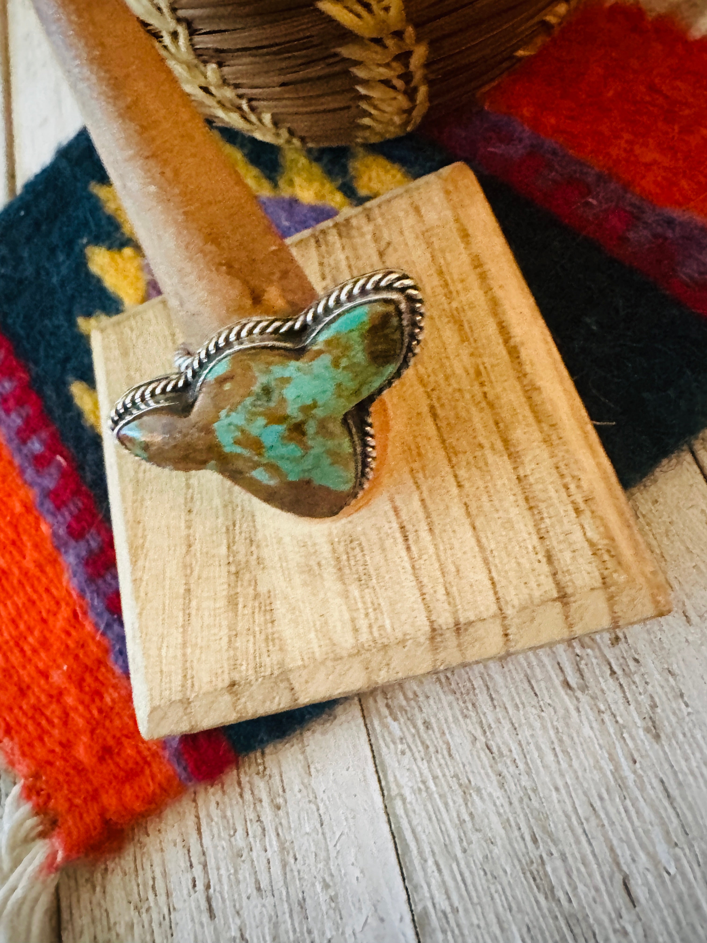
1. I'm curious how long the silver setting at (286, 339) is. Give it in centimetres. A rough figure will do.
Best guess, 3 cm.
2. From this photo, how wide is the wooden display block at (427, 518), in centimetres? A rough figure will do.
Something like 7 cm.
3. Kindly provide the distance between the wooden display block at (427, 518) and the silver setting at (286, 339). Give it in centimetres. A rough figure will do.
That's roughly 3 cm.
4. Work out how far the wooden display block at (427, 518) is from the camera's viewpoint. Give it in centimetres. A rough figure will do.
13 cm or so.
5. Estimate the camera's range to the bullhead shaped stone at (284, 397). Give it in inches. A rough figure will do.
Depth: 5 in.
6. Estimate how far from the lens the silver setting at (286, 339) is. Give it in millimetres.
Looks like 113 mm.
